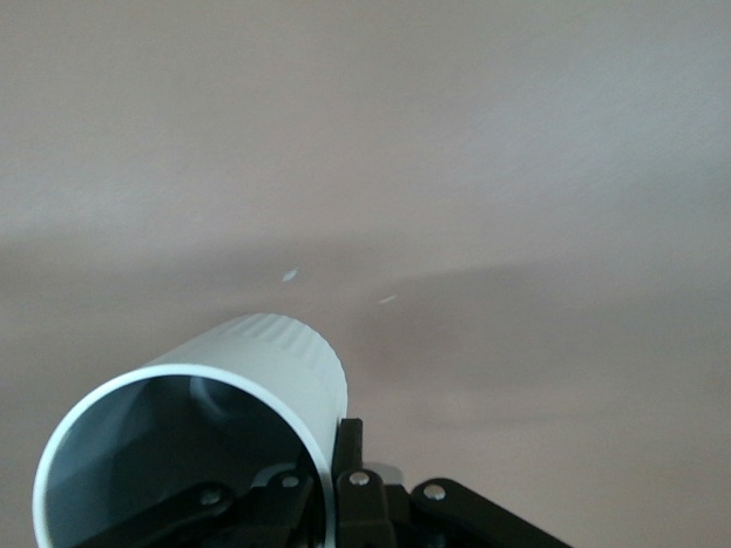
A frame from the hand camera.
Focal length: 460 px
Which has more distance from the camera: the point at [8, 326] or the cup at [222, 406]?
the point at [8, 326]
